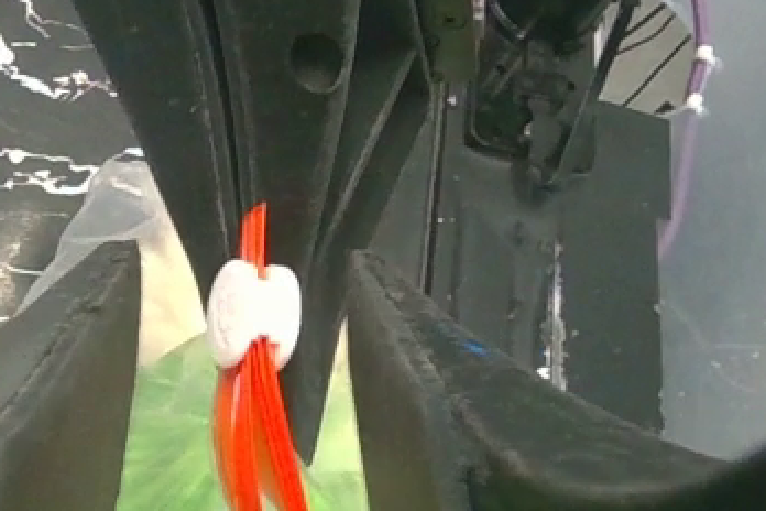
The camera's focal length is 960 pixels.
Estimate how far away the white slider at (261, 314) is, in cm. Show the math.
Real span: about 1.5 cm
Endpoints: (208, 314), (300, 314)
Span in the image = 300 - 208 = 92 px
Distance = focal length * real span / span in the image = 960 * 1.5 / 92 = 15.7 cm
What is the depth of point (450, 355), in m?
0.098
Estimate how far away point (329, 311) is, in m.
0.171
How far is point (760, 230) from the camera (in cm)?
50.9
